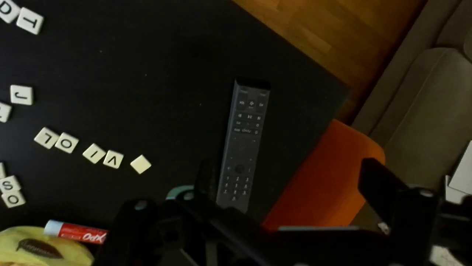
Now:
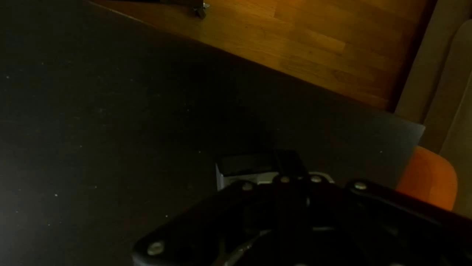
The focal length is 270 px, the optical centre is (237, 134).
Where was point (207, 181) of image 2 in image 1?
[227, 87]
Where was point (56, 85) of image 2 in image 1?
[163, 9]
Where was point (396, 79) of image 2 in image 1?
[365, 88]
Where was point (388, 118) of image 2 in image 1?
[334, 76]
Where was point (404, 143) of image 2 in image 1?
[340, 94]
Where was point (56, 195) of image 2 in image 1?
[144, 73]
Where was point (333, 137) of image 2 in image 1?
[301, 80]
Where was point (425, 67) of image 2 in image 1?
[389, 80]
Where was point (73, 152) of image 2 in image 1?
[160, 50]
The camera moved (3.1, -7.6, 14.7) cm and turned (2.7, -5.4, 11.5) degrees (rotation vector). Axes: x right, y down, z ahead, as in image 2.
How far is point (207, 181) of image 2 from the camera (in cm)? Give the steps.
Match in image 1: (227, 87)
Lens distortion: small
Without the rotation = (227, 87) rotated by (-2.7, 5.4, -11.5) degrees = (244, 100)
Disparity in y = 100 - 181 = -81 px
Pixels from centre = 100 - 134 = -34 px
Depth = (focal length * move down - pixels from centre * move ahead) / disparity = (270 * (-7.6) - (-34) * 14.7) / (-81) = (-2052 - (-499.8)) / (-81) = -1552.2 / (-81) = 19.2 cm
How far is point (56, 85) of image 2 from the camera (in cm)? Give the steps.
Match in image 1: (163, 9)
Lens distortion: small
Without the rotation = (163, 9) rotated by (-2.7, 5.4, -11.5) degrees = (170, 41)
Disparity in x = 170 - 56 = 114 px
Pixels from centre = 170 - 237 = -67 px
Depth = (focal length * move right - pixels from centre * move ahead) / disparity = (270 * 3.1 - (-67) * 14.7) / 114 = (837 - (-984.9)) / 114 = 1821.9 / 114 = 16.0 cm
